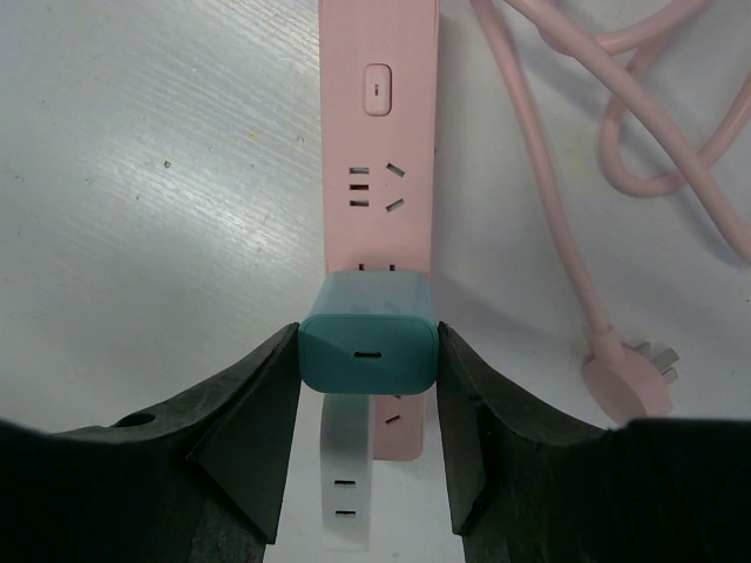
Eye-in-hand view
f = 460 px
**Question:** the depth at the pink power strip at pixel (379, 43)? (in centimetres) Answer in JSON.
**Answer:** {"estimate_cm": 16.7}

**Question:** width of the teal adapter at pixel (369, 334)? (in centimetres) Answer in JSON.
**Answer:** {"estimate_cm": 4.1}

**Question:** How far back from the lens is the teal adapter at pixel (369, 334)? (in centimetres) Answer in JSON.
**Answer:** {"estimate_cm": 13.5}

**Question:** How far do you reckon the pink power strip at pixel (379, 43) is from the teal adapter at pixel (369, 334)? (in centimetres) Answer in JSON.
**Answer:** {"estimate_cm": 10.7}

